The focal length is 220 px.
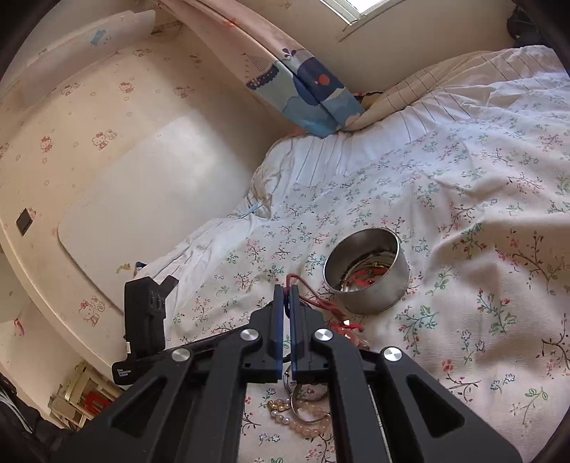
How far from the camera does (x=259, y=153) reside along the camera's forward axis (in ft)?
3.760

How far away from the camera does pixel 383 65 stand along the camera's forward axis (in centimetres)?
68.7

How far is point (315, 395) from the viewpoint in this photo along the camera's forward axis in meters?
0.185

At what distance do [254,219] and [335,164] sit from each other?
33.8 cm

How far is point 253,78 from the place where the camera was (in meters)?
0.864

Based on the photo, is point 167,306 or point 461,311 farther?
point 167,306

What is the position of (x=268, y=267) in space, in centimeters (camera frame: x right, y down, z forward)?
(-3.8, 5.9, 46.0)

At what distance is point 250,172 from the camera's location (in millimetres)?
1089

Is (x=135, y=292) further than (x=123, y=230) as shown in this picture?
No

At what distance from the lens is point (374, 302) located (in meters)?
0.217

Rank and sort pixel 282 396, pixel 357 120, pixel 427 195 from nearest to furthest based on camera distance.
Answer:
pixel 282 396 < pixel 427 195 < pixel 357 120

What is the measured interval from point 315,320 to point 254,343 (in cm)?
3.1

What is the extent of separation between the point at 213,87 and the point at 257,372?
144.3 cm

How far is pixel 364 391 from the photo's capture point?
1.96 inches

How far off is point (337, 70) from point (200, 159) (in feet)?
2.673

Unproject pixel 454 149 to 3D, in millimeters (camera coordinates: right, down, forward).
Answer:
(307, -165, 289)

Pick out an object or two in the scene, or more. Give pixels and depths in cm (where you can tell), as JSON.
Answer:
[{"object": "red cord", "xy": [295, 278]}, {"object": "steel bowl", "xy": [367, 270], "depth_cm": 27.6}]

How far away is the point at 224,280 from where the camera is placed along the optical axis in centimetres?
51.1
